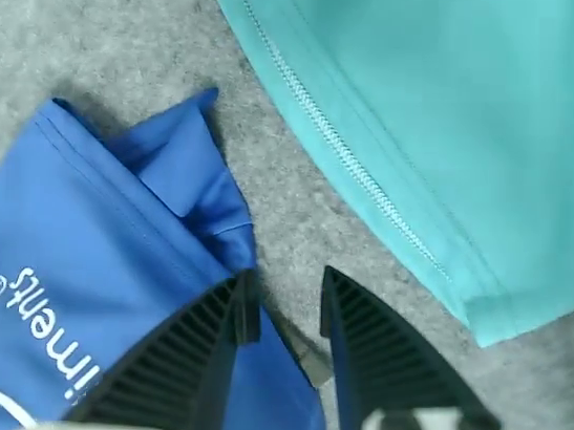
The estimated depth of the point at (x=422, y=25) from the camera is 21 cm.
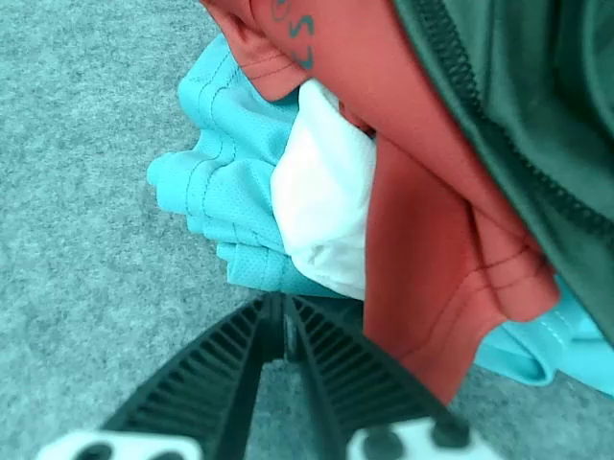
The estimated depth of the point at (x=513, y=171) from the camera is 10 cm.
